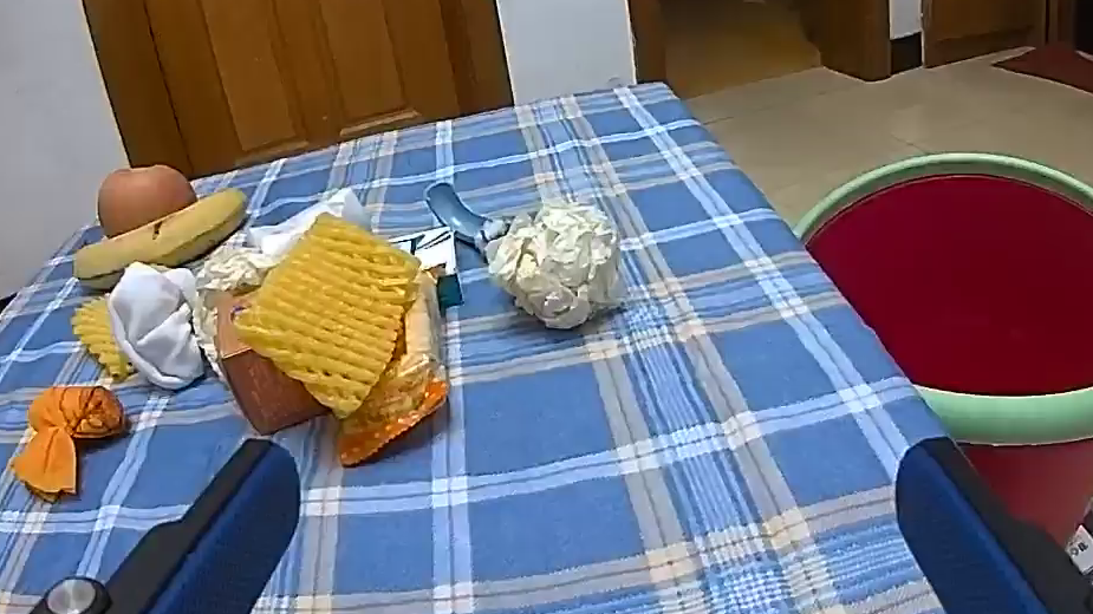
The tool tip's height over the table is 92 mm.
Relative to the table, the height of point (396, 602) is 0 mm.
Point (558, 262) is 38 mm above the table.
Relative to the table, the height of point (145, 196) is 46 mm.
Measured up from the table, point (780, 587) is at 0 mm.
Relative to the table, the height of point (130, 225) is 32 mm.
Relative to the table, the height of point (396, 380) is 24 mm.
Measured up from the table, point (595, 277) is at 28 mm.
